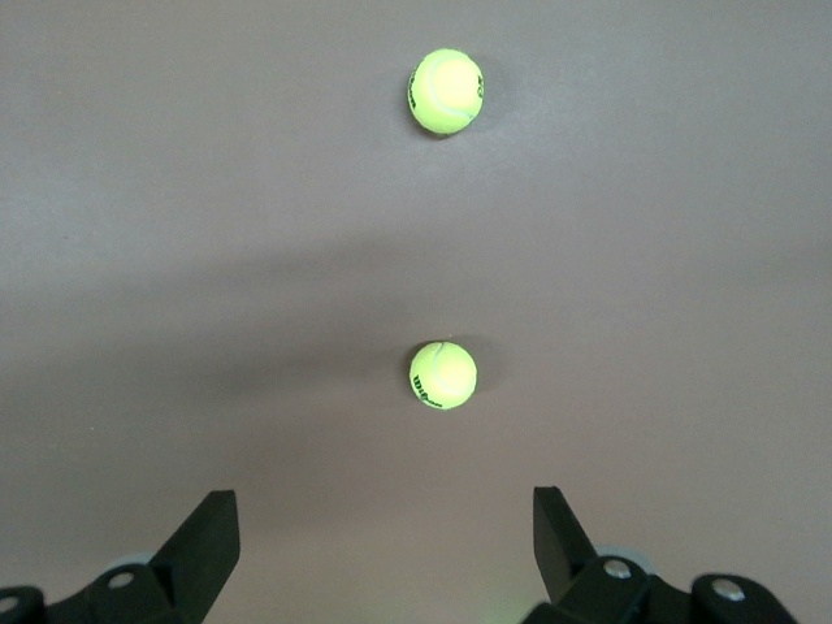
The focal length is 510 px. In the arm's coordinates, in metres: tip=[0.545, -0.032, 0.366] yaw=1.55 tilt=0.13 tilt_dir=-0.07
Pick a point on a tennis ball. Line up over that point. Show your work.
Tennis ball: pixel (446, 83)
Spot straight below the gripper: (407, 285)
Gap right in the image ≈ 0.036 m
Gap up in the image ≈ 0.183 m
Image right, in the arm's axes = (cos(yaw), sin(yaw)) = (cos(1.55), sin(1.55)) = (0.021, 1.000)
Image up, in the arm's axes = (-sin(yaw), cos(yaw)) = (-1.000, 0.021)
Move = gap right × image right + gap up × image up = 0.036 × (0.021, 1.000) + 0.183 × (-1.000, 0.021) = (-0.182, 0.040) m
Goal = tip + move = (0.545, -0.032) + (-0.182, 0.040) = (0.363, 0.008) m
Length of the move = √((-0.182)² + 0.040²) = 0.186 m
Already lined up (within 0.02 m)? 0.186 ≥ 0.02, so no
